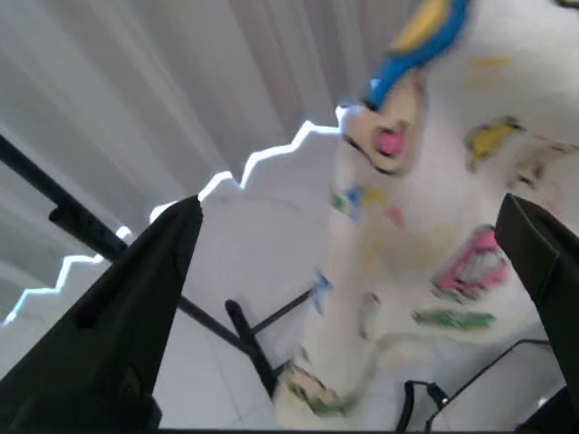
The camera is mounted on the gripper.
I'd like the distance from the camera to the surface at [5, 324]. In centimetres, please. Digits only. 140.6
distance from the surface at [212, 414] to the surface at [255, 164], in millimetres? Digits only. 871
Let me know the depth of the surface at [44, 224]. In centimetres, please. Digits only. 131.5
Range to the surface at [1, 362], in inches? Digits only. 52.1
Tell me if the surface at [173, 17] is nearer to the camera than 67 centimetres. no
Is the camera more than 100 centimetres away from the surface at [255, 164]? yes
